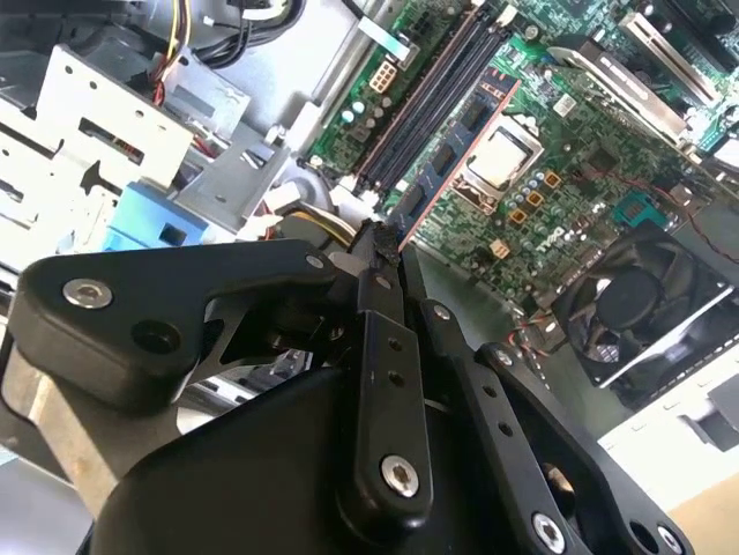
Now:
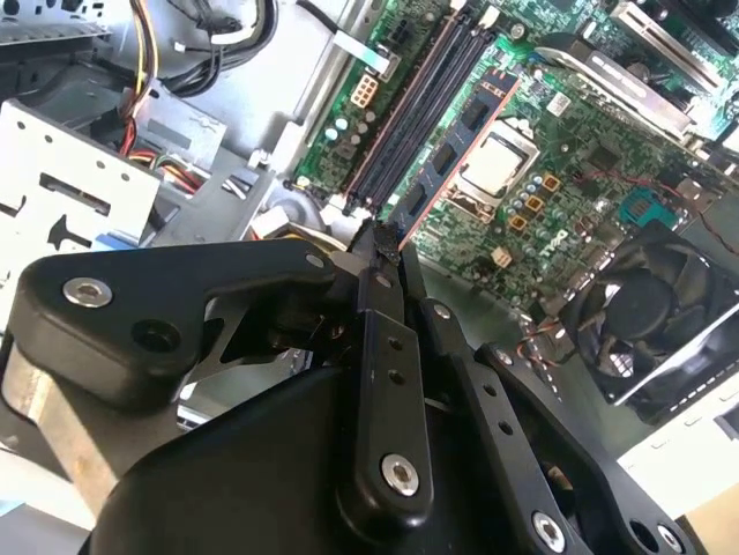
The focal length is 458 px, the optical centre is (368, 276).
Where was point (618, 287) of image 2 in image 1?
[609, 281]
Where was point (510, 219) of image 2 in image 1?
[511, 212]
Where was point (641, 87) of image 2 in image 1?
[644, 90]
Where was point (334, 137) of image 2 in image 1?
[350, 119]
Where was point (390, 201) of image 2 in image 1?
[398, 187]
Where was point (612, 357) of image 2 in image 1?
[599, 348]
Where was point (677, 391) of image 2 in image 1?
[658, 378]
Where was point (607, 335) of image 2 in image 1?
[596, 326]
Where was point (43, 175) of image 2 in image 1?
[83, 120]
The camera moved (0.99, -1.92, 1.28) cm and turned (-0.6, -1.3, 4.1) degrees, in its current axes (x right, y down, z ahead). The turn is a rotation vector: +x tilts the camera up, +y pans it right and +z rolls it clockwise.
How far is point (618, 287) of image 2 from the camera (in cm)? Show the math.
Same point in image 1: (609, 281)
Lens distortion: small
Without the rotation = (609, 281) rotated by (0.6, 1.3, -4.1) degrees = (622, 258)
Parallax in y = 258 - 287 = -29 px
Pixels from centre = 258 - 276 = -18 px
Depth = (focal length * move down - pixels from centre * move ahead) / parallax = (458 * (-1.92) - (-18) * 1.28) / (-29) = (-879.36 - (-23.04)) / (-29) = -856.32 / (-29) = 29.5 cm
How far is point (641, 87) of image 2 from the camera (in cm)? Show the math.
Same point in image 1: (644, 90)
Lens distortion: small
Without the rotation = (644, 90) rotated by (0.6, 1.3, -4.1) degrees = (645, 62)
Parallax in y = 62 - 87 = -25 px
Pixels from centre = 62 - 276 = -214 px
Depth = (focal length * move down - pixels from centre * move ahead) / parallax = (458 * (-1.92) - (-214) * 1.28) / (-25) = (-879.36 - (-273.92)) / (-25) = -605.44 / (-25) = 24.2 cm
